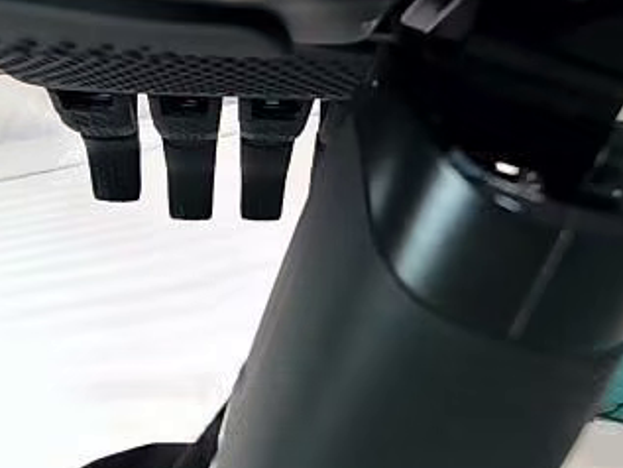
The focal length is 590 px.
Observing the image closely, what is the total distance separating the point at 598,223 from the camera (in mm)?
58

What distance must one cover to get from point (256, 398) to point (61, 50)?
0.162 ft

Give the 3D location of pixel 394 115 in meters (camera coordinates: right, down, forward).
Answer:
(0.008, -0.012, 0.062)

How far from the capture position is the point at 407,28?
0.062 m

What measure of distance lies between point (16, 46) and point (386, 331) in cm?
5.2

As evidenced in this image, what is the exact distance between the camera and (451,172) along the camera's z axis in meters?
0.058

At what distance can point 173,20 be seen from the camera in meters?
0.059

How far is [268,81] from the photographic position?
79 millimetres

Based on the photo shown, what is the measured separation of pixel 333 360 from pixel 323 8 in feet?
0.124

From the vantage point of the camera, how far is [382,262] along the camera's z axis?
62 mm

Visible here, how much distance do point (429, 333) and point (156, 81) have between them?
4.8cm

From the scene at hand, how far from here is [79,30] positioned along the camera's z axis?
0.061m

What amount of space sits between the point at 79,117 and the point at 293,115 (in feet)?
0.147

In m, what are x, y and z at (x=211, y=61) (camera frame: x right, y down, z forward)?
(-0.013, -0.022, 0.074)

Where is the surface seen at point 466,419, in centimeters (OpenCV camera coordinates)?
(1.6, 1.9, 6.6)

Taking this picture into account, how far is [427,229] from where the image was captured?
60 millimetres

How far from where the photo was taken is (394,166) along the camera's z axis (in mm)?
61
